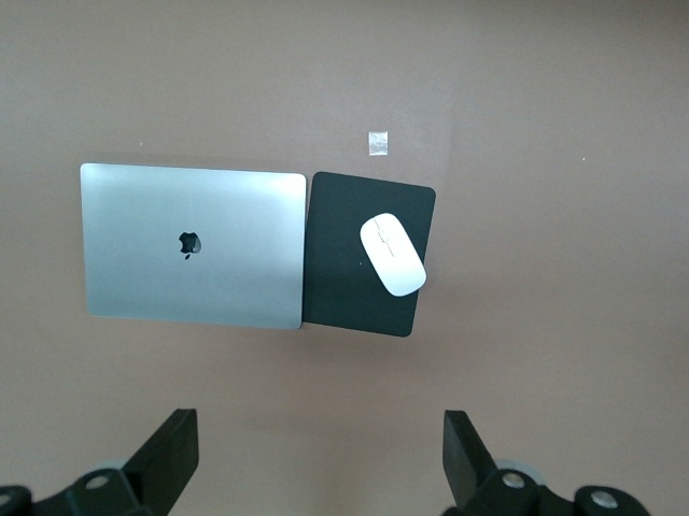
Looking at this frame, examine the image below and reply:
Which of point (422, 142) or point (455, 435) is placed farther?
point (422, 142)

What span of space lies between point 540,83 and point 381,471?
0.578 m

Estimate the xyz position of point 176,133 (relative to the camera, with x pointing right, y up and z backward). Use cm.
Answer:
(-22.7, 17.0, -54.8)

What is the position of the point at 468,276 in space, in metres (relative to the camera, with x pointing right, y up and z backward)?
(0.163, -0.019, -0.564)

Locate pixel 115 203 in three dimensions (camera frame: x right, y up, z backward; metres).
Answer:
(-0.313, 0.080, -0.558)

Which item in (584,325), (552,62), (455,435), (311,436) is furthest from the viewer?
(311,436)

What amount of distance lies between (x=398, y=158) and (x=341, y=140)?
7.8 centimetres

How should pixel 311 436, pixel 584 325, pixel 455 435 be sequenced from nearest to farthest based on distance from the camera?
pixel 455 435, pixel 584 325, pixel 311 436

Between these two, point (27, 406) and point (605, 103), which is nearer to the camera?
point (605, 103)

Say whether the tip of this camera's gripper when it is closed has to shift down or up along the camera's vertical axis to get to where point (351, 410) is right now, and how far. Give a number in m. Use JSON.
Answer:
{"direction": "down", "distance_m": 0.152}

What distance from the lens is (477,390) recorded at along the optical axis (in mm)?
590

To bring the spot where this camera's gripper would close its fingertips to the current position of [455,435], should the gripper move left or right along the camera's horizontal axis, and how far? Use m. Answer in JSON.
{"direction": "right", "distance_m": 0.044}

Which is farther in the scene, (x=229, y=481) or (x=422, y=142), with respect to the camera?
(x=229, y=481)

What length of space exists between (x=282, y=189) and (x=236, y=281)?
14.1cm

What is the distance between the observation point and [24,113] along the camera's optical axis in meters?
0.552

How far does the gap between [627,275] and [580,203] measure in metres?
0.118

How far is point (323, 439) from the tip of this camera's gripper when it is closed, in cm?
49.2

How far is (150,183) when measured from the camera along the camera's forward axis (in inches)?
21.70

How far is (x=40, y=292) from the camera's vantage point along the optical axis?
59.5 centimetres

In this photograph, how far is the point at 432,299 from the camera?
22.49 inches

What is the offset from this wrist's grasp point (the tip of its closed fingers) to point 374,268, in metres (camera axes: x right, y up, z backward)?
(0.046, 0.055, -0.402)

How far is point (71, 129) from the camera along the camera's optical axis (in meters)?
0.553

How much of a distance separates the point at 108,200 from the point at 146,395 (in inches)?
11.31

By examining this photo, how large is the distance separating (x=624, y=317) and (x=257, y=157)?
0.540 meters

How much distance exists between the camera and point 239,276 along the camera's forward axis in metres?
0.569

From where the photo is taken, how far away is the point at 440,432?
1.981 feet

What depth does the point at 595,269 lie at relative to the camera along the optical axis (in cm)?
55.4
